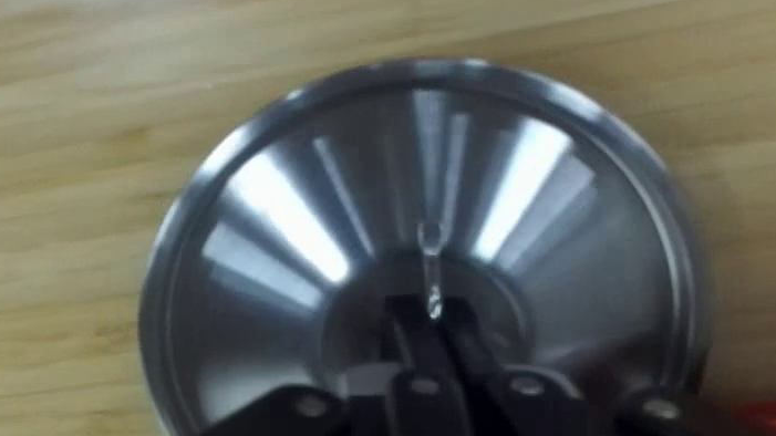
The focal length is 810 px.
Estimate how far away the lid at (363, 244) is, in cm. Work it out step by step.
Physical size: about 11.5 cm
Edge pixels: (150, 265), (683, 213)
Apparent size = sqrt((683 - 150)^2 + (265 - 213)^2) = 536 px
Distance from the camera = focal length * physical size / apparent size = 810 * 11.5 / 536 = 17.4 cm
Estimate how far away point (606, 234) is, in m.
0.171
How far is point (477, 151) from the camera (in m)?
0.168
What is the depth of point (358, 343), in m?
0.176
